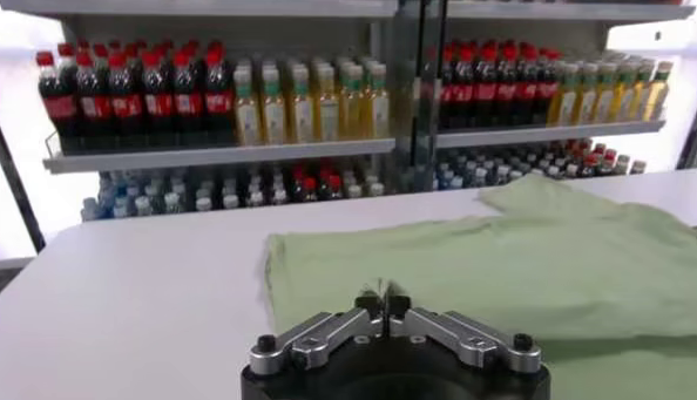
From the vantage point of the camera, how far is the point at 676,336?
32.2 cm

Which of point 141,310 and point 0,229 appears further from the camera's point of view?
point 0,229

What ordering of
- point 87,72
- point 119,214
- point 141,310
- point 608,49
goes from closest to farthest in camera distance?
point 141,310 < point 87,72 < point 119,214 < point 608,49

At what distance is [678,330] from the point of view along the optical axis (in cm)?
32.6

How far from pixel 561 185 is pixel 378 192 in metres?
0.61

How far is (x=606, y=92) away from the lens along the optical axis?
3.981 feet

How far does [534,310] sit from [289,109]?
0.85 m

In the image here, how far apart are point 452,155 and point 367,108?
433 millimetres

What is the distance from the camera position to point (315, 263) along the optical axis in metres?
0.43

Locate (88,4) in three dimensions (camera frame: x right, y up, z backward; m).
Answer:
(-0.566, 0.426, -0.860)

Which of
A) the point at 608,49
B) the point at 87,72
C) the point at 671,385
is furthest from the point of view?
the point at 608,49

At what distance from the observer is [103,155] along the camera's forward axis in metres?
0.96

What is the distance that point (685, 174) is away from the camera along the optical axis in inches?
26.76

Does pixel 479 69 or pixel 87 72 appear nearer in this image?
pixel 87 72

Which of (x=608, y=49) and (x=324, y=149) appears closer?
(x=324, y=149)

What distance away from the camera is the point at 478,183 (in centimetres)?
123.6

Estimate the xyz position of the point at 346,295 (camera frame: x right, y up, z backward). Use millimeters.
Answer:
(-1, -94, -380)

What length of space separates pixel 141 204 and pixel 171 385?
2.978ft

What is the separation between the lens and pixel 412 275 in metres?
0.41

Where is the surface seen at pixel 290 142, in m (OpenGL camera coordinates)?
(-0.158, 0.157, -1.072)

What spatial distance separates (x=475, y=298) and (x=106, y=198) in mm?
1107

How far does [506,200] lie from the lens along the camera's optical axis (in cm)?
57.6

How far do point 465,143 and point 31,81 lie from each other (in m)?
1.39
